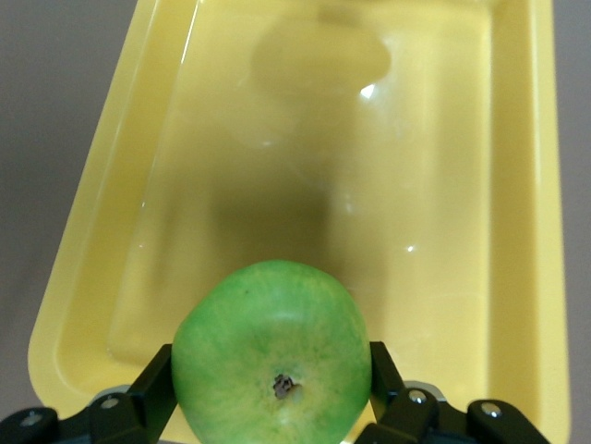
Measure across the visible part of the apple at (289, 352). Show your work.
Real size ≈ 6.8 cm
Opposite edges: (172, 352), (368, 352)
Size in the image = 368 - 172 = 196 px
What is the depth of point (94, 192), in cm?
19.2
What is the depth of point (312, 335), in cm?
11.3
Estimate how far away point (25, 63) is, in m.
0.245
